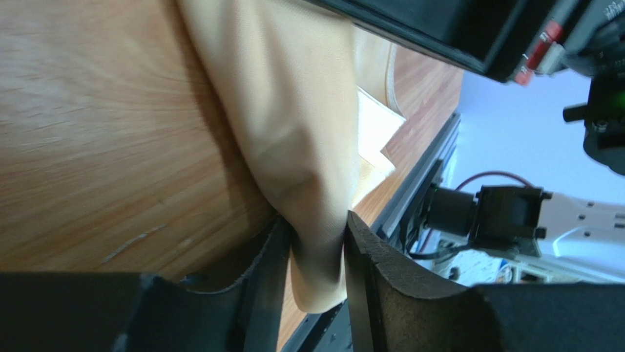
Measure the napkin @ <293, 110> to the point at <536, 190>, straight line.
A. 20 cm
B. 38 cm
B
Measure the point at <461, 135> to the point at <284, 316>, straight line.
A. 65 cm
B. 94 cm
A
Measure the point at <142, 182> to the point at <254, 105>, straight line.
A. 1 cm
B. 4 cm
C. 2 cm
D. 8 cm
B
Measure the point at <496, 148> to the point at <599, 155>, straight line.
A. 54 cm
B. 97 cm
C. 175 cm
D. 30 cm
A
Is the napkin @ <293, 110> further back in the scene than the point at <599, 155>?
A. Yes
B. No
B
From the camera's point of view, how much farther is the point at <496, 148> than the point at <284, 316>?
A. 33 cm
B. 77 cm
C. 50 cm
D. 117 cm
C
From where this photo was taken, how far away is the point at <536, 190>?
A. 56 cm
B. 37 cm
B
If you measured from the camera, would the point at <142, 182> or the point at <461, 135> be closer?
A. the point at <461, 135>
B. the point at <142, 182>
B
